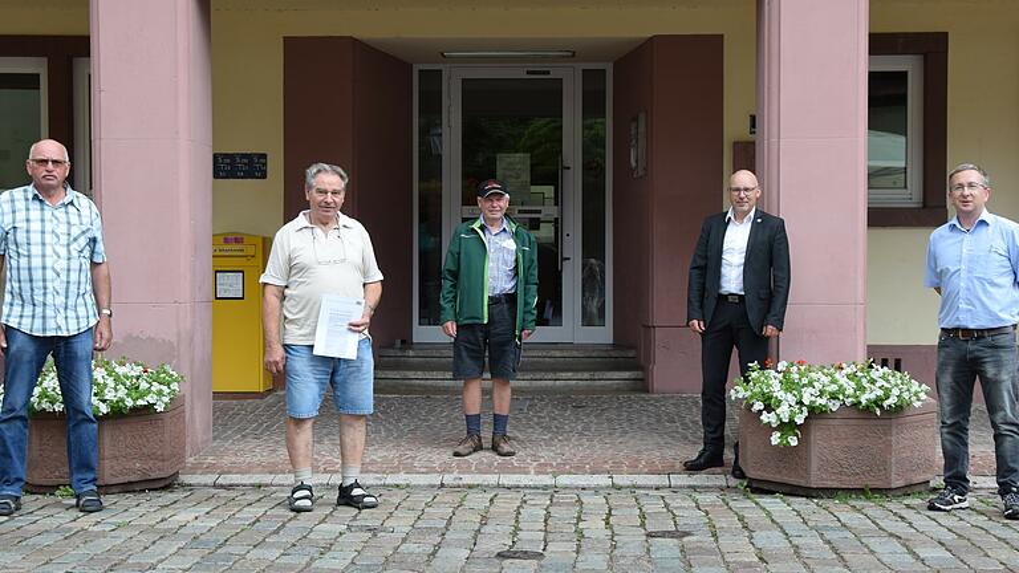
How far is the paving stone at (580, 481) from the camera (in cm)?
765.6
